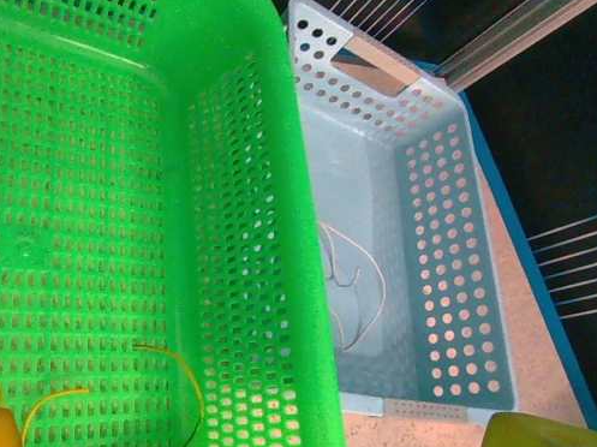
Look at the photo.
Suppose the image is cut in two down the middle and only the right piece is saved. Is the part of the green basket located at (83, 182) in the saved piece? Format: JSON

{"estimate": "no"}

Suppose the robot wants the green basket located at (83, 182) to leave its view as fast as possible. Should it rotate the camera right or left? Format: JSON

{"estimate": "right"}

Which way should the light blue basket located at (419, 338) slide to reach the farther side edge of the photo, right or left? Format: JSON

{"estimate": "left"}

